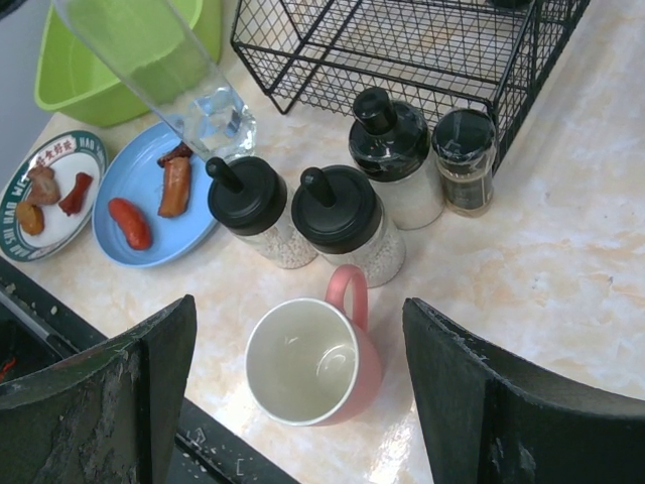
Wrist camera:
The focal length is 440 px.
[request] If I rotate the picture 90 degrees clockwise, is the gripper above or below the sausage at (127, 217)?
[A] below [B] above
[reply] A
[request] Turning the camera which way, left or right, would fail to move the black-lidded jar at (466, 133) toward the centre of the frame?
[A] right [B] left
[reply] B
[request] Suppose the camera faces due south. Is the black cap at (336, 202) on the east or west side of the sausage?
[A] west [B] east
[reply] A
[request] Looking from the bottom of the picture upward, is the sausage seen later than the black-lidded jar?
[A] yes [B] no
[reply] B
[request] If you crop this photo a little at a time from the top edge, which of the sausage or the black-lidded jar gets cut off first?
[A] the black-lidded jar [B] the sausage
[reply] A
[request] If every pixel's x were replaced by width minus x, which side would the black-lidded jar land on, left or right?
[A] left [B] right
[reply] A
